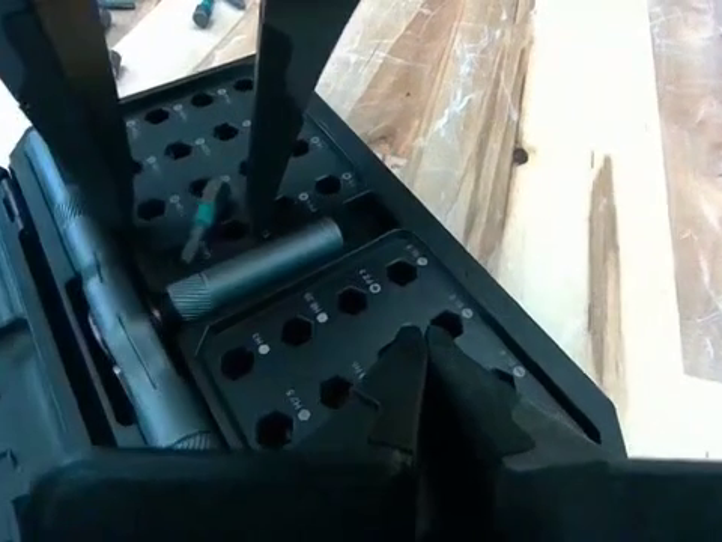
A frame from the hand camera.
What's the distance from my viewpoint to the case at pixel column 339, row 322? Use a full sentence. Seen from the camera, the case at pixel column 339, row 322 lies at a depth of 114 mm.
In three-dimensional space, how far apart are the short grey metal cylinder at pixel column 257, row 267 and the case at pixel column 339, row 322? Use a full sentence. Taking depth into account, the short grey metal cylinder at pixel column 257, row 267 and the case at pixel column 339, row 322 are 24 mm apart.
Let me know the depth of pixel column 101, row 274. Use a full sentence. Pixel column 101, row 274 is at a depth of 116 mm.
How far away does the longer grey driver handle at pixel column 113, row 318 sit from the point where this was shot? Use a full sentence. The longer grey driver handle at pixel column 113, row 318 sits 110 mm from the camera.
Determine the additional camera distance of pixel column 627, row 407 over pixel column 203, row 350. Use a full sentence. In this image, pixel column 627, row 407 is behind pixel column 203, row 350 by roughly 27 mm.
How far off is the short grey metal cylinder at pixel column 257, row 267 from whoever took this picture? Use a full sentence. Measured from the camera, the short grey metal cylinder at pixel column 257, row 267 is 117 mm away.
